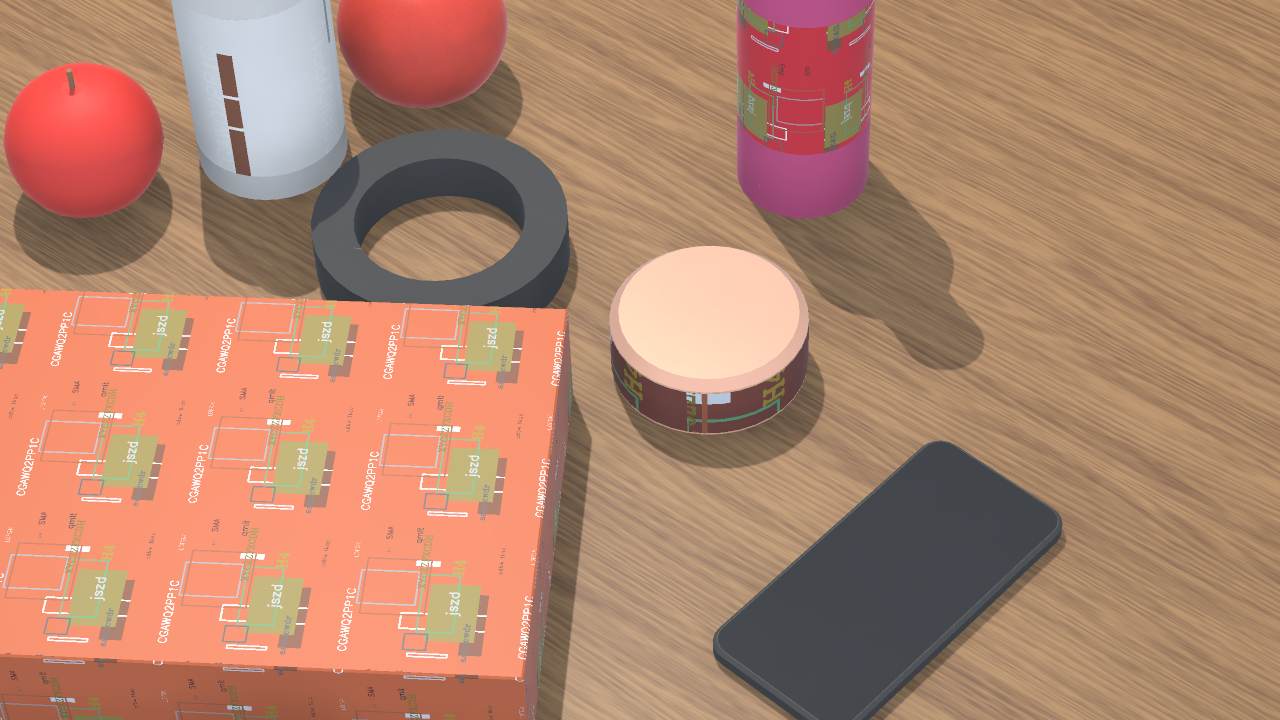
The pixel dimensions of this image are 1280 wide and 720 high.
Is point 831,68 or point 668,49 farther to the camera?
point 668,49

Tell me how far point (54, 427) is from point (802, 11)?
14.02 inches

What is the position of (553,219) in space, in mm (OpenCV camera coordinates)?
(-38, -62, 1395)

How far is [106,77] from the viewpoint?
140.7 cm

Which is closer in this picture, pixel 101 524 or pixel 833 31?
pixel 101 524

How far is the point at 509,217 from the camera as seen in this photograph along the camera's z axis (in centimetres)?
143.0

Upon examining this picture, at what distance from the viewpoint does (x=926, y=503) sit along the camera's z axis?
1.302 metres

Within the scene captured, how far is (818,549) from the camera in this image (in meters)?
1.287

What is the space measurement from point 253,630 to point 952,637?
278 millimetres

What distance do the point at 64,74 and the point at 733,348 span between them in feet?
1.082

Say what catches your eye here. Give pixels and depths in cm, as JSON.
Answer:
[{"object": "can", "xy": [709, 339], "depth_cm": 133.0}]

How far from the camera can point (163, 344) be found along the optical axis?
4.296 feet

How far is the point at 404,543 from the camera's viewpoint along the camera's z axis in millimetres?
1236

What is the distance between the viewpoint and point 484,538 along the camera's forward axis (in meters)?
1.237

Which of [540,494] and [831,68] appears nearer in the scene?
[540,494]

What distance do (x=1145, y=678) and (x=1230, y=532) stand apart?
8.5 cm

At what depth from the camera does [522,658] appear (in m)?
1.197

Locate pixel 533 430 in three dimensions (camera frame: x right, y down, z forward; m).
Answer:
(-0.043, 0.028, 1.273)
